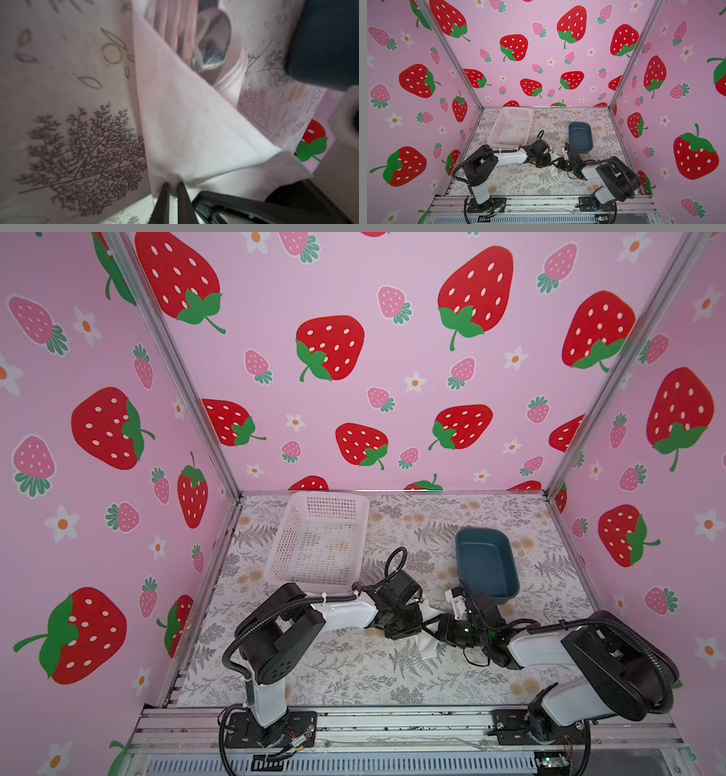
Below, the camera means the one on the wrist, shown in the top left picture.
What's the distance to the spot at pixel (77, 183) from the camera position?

6.3 cm

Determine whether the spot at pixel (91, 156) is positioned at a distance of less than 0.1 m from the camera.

Yep

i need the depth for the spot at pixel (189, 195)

10.8 cm

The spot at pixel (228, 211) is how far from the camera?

7.8 cm

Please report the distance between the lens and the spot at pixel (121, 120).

6.3 cm

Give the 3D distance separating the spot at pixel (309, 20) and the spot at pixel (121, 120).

18.0 cm

